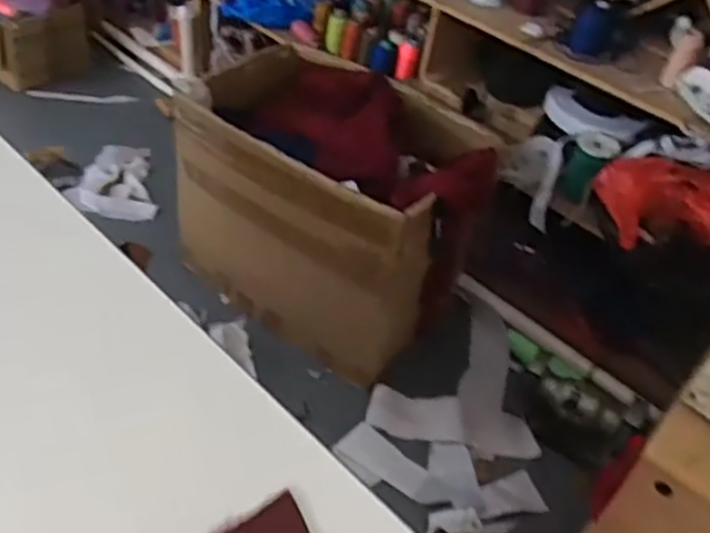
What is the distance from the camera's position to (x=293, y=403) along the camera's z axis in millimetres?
1599

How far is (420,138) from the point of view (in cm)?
162.7

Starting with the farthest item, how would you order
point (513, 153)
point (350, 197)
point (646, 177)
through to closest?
point (513, 153), point (646, 177), point (350, 197)

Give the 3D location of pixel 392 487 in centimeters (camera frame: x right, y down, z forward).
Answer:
(7.7, 45.7, 146.8)

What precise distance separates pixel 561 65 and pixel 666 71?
0.191m

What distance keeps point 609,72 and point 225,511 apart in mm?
1235

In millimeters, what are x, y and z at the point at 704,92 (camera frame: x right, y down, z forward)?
(631, -316, 1314)

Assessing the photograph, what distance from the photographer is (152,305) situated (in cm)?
61.8

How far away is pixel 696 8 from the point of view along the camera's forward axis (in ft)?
4.596

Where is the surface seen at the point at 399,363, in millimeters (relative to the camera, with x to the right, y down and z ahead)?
(101, 220, 1606)

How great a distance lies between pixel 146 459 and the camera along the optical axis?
525mm

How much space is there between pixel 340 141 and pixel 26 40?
131.3 centimetres

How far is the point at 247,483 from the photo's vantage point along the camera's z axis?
505 millimetres

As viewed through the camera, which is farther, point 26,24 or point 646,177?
point 26,24

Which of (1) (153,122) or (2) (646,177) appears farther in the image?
(1) (153,122)

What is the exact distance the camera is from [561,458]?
158.1 centimetres

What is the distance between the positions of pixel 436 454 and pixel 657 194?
2.278 feet

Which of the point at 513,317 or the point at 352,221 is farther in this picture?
the point at 513,317

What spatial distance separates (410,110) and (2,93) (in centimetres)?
150.6

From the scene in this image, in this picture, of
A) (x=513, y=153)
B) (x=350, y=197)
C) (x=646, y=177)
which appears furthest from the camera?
(x=513, y=153)

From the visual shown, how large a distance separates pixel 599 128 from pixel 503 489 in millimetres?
798

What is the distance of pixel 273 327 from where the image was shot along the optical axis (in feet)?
5.532

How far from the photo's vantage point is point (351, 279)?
1.483 m
